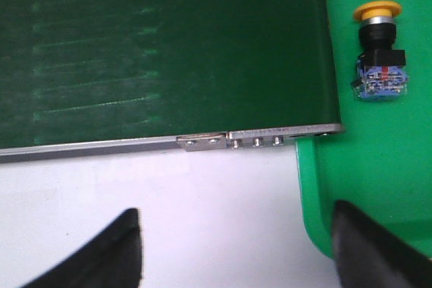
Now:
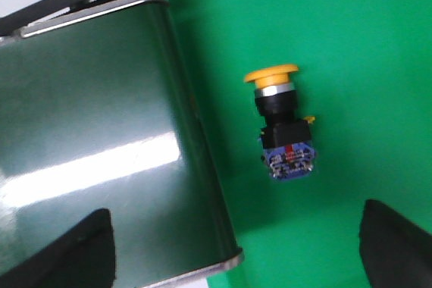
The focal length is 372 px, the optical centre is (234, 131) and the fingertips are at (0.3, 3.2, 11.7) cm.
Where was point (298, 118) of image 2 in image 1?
[395, 49]
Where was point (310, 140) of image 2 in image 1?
[405, 66]
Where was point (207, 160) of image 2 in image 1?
[329, 46]
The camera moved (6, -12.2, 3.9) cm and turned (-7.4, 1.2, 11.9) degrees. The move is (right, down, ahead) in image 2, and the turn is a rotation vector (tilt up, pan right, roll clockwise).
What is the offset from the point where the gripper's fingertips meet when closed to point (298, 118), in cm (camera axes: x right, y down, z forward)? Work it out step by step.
In image 1: (395, 49)
Lens distortion: small
Corrected for the turn = (395, 49) rotated by (7.4, -1.2, -11.9) degrees = (367, -34)
Parallax in y = -34 - 118 = -152 px
Pixels from centre = -34 - 131 = -165 px
Depth = (focal length × move down - pixels from centre × move ahead) / parallax = (372 × (-12.2) - (-165) × 3.9) / (-152) = (-4538.4 - (-643.5)) / (-152) = -3894.9 / (-152) = 25.6 cm
Right of the camera = (x - centre x) × depth / focal length = (298 - 234) × 25.6 / 372 = 4.4 cm
Down from the camera = (y - centre y) × depth / focal length = (118 - 131) × 25.6 / 372 = -0.9 cm
Offset = (right, down, depth) - fingertips = (4.4, -0.9, 25.6) - (0.3, 3.2, 11.7) = (4.1, -4.1, 13.9) cm
Is that point where the fingertips would close? no
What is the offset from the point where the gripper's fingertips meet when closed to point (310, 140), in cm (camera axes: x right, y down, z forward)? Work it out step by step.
In image 1: (405, 66)
Lens distortion: small
Corrected for the turn = (405, 66) rotated by (7.4, -1.2, -11.9) degrees = (379, -18)
Parallax in y = -18 - 140 = -158 px
Pixels from centre = -18 - 131 = -149 px
Depth = (focal length × move down - pixels from centre × move ahead) / parallax = (372 × (-12.2) - (-149) × 3.9) / (-158) = (-4538.4 - (-581.1)) / (-158) = -3957.3 / (-158) = 25.0 cm
Right of the camera = (x - centre x) × depth / focal length = (310 - 234) × 25.0 / 372 = 5.1 cm
Down from the camera = (y - centre y) × depth / focal length = (140 - 131) × 25.0 / 372 = 0.6 cm
Offset = (right, down, depth) - fingertips = (5.1, 0.6, 25.0) - (0.3, 3.2, 11.7) = (4.8, -2.6, 13.3) cm
Is that point where the fingertips would close? no
